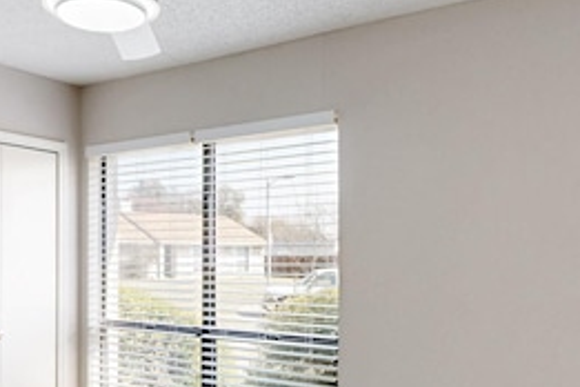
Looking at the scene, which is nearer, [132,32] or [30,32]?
[132,32]

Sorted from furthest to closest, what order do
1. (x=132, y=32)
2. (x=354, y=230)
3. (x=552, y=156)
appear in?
(x=354, y=230) > (x=552, y=156) > (x=132, y=32)

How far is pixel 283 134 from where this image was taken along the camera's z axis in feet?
10.0

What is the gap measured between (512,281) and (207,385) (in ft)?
5.50

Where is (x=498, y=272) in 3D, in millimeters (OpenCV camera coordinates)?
(796, 307, 2406)

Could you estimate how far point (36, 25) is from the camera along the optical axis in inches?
113

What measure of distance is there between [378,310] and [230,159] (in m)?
1.12

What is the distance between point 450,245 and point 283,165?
93cm

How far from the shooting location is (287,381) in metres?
2.97

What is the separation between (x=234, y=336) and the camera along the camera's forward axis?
3153 mm

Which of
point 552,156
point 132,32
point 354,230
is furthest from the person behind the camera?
point 354,230

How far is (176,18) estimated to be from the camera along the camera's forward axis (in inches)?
110

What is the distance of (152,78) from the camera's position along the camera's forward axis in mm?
3578

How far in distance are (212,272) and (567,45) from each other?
1934 millimetres

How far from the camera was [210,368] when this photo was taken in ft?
10.7

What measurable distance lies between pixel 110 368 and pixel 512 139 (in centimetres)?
257

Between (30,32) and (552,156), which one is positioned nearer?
(552,156)

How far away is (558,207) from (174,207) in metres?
1.98

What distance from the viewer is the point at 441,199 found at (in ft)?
8.44

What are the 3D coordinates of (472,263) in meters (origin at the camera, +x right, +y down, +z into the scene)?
(0.71, 0.28, 2.47)

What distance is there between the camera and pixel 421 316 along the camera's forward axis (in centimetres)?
257

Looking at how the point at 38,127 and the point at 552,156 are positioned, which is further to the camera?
the point at 38,127

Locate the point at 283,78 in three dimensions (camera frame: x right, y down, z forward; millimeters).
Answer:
(-30, -526, 3074)
